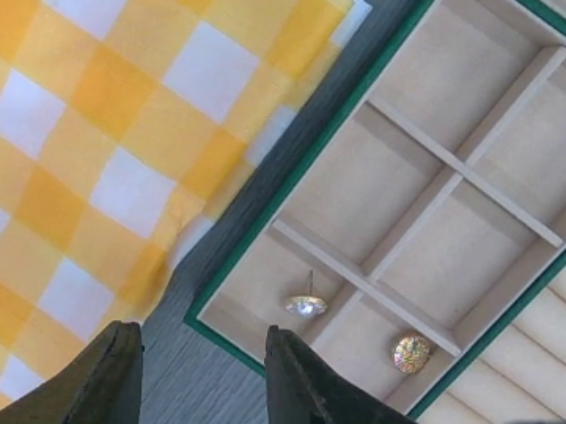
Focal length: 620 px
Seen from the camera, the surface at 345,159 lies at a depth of 22.3 centimeters.
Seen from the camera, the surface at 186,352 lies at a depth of 24.6 centimeters.
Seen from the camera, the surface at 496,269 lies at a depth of 22.7 centimeters.
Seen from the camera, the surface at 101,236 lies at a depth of 22.3 centimeters.
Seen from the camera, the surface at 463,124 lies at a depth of 21.7 centimeters.
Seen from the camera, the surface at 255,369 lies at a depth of 22.0 centimeters.
